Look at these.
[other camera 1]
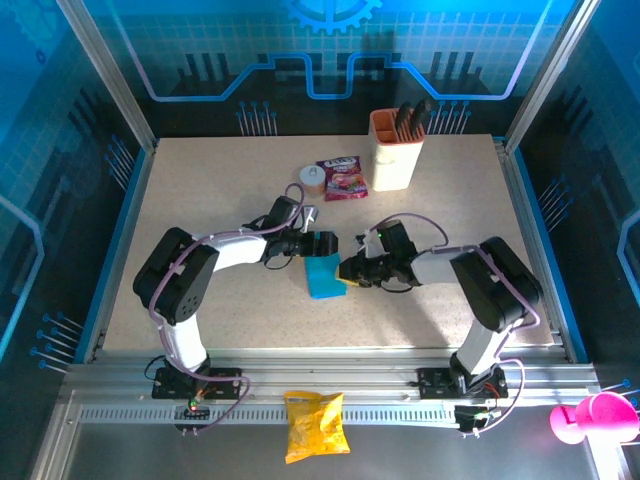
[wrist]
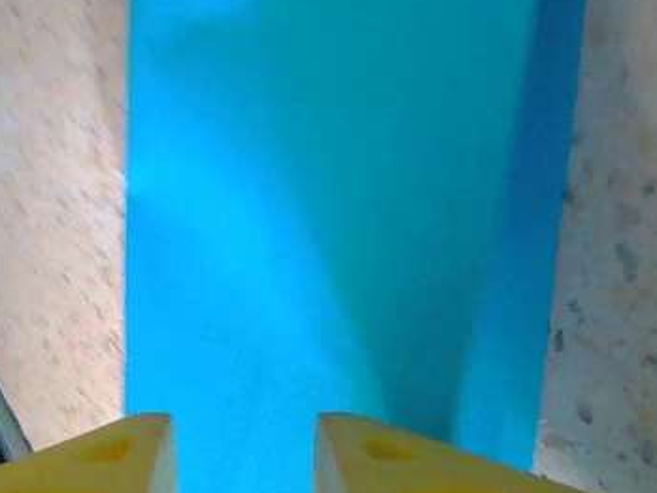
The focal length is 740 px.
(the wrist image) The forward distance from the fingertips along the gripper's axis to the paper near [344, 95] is 3.7 cm.
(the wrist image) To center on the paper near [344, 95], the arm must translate right.
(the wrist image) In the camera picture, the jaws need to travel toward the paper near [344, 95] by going up.
